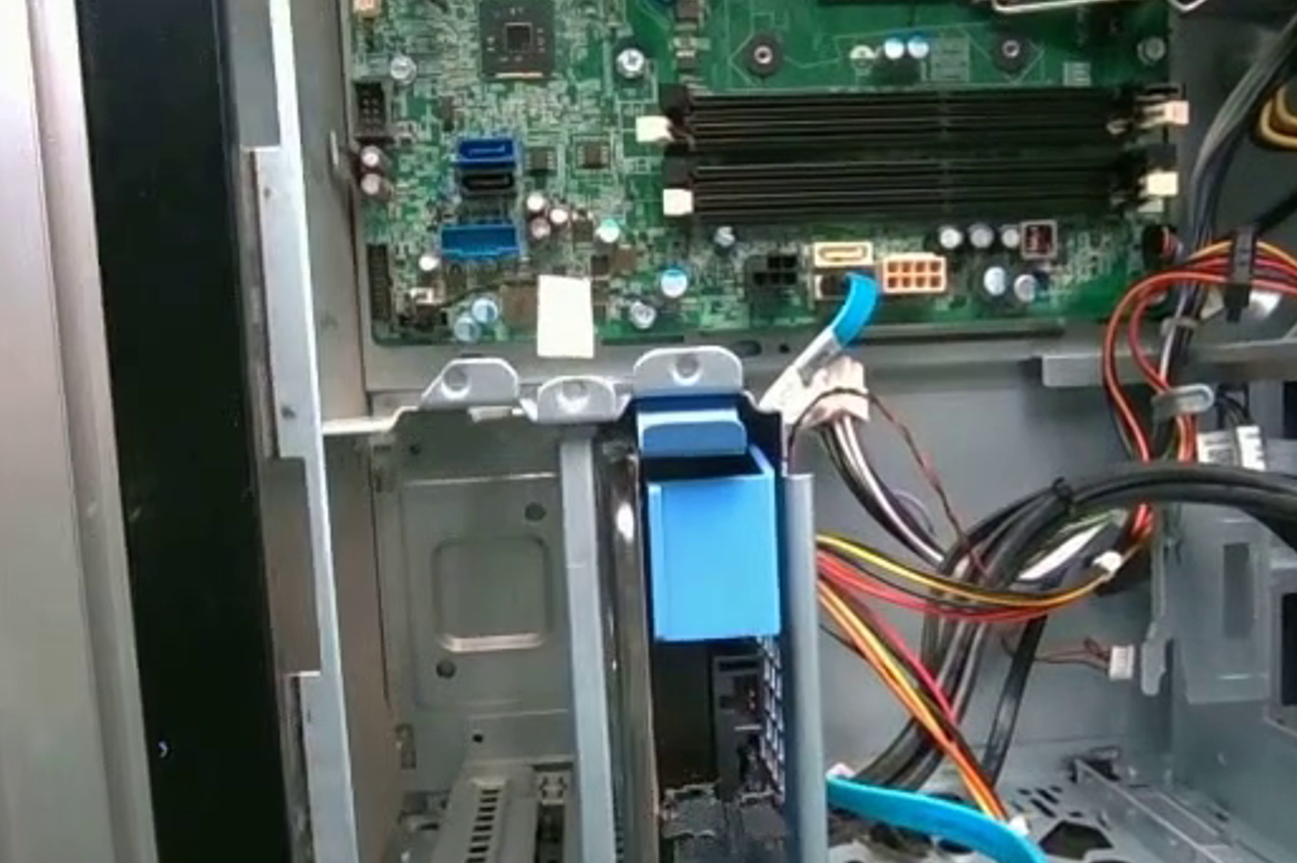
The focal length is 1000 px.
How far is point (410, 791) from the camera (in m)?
0.31
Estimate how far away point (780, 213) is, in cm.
29.2
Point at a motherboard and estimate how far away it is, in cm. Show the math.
Pixel: (697, 89)
Edge pixels: (349, 102), (1182, 102)
Apparent size = 1182 - 349 = 833 px
Physical size ≈ 23.7 cm
Depth = focal length × physical size / apparent size = 1000 × 23.7 / 833 = 28.5 cm
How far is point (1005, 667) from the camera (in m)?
0.33
